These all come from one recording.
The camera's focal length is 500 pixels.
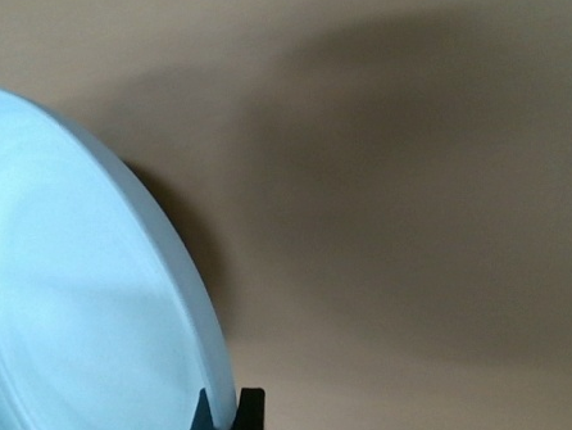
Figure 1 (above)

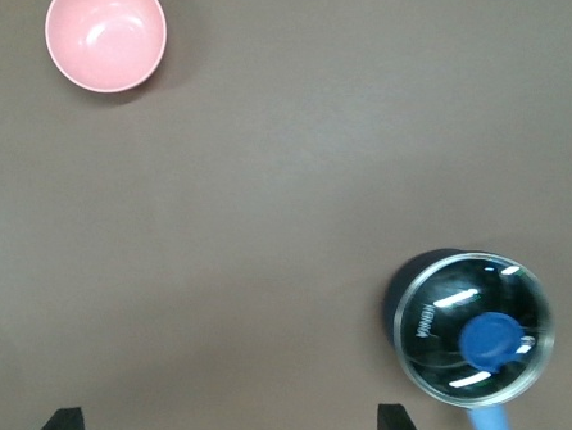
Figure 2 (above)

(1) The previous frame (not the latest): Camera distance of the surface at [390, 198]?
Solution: The camera is 0.30 m from the surface at [390, 198].
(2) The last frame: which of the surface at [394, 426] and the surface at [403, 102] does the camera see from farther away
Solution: The surface at [403, 102].
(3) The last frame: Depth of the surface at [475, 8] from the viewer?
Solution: 0.62 m or so.
